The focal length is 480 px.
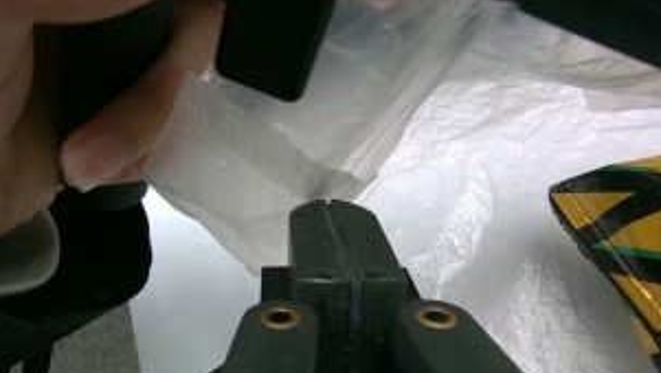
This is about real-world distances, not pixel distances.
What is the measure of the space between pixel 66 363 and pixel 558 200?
3.683 ft

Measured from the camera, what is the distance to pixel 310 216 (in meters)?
0.10

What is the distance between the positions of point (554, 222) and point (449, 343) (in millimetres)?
178

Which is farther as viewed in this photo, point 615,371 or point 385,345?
point 615,371

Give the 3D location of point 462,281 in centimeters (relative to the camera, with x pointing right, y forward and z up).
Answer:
(5.5, 20.6, -4.1)

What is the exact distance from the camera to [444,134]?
285 mm

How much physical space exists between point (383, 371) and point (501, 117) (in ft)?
0.77

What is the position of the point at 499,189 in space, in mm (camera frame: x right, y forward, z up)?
(83, 245, -2)

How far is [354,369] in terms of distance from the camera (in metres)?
0.08

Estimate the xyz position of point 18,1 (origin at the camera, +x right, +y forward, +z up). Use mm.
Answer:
(-42, 61, 25)

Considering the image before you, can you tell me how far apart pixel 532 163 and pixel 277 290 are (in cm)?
20.5

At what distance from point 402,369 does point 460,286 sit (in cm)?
14.3

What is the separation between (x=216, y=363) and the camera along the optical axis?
19.5 cm

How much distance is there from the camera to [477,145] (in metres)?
0.27

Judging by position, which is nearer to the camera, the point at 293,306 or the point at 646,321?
the point at 293,306

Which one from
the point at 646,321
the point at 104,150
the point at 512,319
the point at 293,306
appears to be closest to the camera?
the point at 293,306

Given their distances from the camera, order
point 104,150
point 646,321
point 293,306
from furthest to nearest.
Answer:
point 646,321, point 104,150, point 293,306

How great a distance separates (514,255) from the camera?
21.2 cm

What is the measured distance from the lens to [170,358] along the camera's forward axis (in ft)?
0.65

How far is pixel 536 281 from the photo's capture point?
0.656 feet

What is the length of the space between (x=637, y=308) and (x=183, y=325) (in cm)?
17.6

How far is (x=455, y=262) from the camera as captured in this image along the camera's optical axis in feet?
0.70
